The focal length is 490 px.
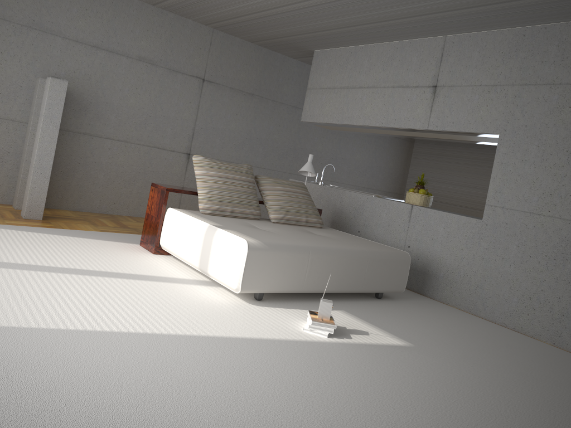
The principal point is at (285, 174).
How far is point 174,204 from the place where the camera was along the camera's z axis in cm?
787

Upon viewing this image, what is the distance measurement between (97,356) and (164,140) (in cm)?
536

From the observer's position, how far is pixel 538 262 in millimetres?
4837

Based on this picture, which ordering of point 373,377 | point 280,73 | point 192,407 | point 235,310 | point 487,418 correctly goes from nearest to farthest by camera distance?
point 192,407 < point 487,418 < point 373,377 < point 235,310 < point 280,73

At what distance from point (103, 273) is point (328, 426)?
2.52 m

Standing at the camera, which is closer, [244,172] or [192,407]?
[192,407]

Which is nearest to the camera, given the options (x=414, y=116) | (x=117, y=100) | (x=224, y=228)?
(x=224, y=228)

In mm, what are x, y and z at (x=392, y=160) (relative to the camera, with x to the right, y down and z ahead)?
(2361, -318, 10899)

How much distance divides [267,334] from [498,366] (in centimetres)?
177

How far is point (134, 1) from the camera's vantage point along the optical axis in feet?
23.3

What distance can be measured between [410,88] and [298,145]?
3.21 metres

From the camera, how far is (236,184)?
5.44 metres

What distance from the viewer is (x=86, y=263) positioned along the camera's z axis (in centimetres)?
432

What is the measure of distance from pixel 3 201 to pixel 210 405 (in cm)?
534

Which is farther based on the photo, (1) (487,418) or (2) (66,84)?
(2) (66,84)

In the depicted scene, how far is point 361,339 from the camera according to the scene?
3.69m

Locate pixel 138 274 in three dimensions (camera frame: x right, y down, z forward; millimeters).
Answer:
(-1283, 869, 4288)

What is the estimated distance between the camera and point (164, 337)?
2.98 metres

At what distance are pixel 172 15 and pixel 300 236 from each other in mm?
4386

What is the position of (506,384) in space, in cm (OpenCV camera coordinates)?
(149, 142, 334)

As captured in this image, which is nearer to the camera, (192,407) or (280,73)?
(192,407)

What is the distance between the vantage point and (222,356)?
9.44ft

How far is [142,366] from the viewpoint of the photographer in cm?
254
